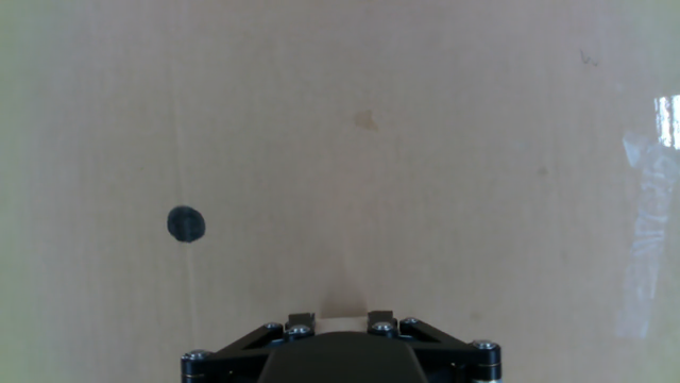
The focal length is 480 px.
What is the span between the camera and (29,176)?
0.941 ft

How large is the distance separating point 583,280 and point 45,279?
0.321m

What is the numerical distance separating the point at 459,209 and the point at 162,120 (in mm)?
186

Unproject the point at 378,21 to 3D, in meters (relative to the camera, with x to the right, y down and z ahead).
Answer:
(0.021, -0.106, 0.289)

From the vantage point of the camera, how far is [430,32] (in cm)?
28.9

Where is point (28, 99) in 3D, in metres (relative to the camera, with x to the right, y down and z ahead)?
(-0.189, -0.059, 0.288)

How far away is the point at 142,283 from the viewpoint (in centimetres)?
28.6

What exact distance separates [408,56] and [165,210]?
17.2cm

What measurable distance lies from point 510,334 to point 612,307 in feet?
0.206

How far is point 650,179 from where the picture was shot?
0.288 metres

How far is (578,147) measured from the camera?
0.944ft

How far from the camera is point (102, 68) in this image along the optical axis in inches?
11.34

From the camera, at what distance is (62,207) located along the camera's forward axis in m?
0.287

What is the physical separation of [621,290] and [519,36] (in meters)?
0.164

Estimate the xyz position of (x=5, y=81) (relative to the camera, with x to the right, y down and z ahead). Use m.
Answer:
(-0.203, -0.070, 0.288)

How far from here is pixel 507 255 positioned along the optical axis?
0.943 feet

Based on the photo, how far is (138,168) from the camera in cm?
28.7

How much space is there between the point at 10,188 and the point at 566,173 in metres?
0.333
